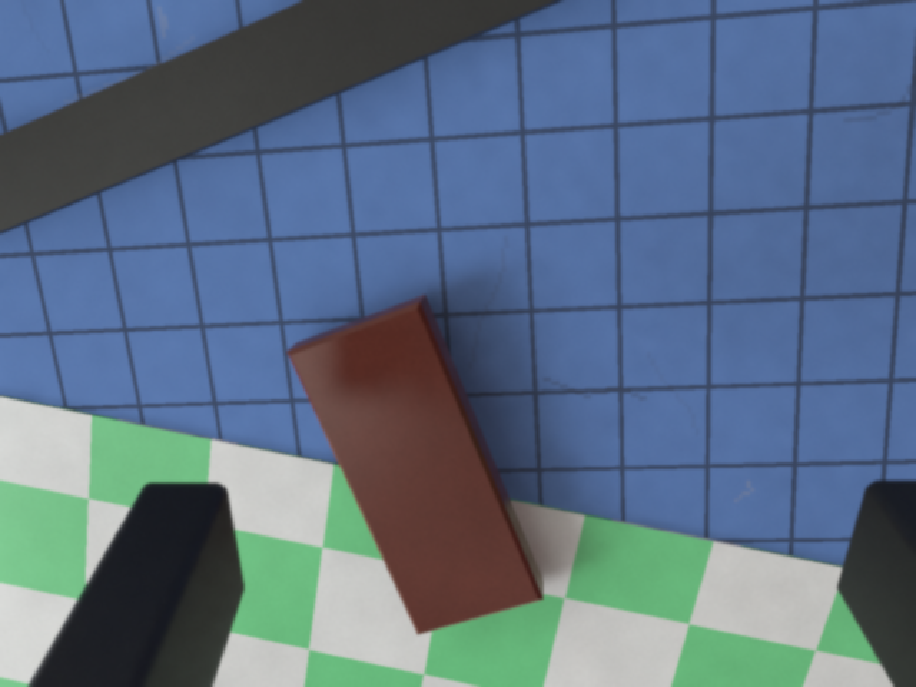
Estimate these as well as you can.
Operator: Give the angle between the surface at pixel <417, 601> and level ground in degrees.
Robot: Roughly 0°.
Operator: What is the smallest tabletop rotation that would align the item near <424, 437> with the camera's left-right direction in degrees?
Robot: Roughly 68°.
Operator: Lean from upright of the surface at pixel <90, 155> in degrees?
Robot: Roughly 90°.
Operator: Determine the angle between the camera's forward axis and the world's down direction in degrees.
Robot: Roughly 17°.
